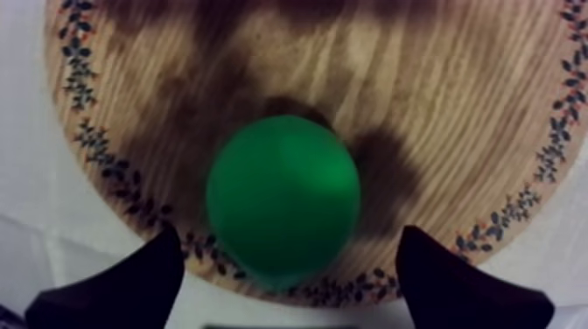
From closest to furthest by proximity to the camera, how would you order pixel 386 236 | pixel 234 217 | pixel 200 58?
pixel 234 217 → pixel 200 58 → pixel 386 236

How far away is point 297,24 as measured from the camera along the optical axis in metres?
0.142

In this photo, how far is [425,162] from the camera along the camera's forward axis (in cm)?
16.1

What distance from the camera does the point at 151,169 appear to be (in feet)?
0.528

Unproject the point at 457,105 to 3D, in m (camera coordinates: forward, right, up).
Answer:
(0.152, 0.074, 0.029)

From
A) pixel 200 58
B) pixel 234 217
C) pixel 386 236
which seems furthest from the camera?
pixel 386 236

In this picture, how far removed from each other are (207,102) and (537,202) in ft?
0.609

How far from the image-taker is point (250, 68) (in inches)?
5.86

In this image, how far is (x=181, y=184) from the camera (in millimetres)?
164

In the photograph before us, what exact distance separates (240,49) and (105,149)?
0.286 ft

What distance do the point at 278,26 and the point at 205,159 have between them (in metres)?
0.072

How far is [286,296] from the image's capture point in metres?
0.182

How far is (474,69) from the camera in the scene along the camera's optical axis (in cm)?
14.5

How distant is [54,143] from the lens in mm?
161

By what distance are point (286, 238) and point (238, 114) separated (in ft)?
0.215

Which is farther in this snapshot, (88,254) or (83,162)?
(88,254)

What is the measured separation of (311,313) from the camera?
19.9 centimetres

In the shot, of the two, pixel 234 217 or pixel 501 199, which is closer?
pixel 234 217

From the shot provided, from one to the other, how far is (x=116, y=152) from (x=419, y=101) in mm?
153

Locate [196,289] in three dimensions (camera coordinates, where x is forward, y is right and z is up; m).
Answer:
(0.193, -0.066, -0.076)

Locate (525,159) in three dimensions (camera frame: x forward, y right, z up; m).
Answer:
(0.156, 0.119, 0.003)

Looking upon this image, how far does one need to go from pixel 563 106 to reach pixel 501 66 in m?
0.046

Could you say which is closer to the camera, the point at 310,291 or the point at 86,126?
the point at 86,126
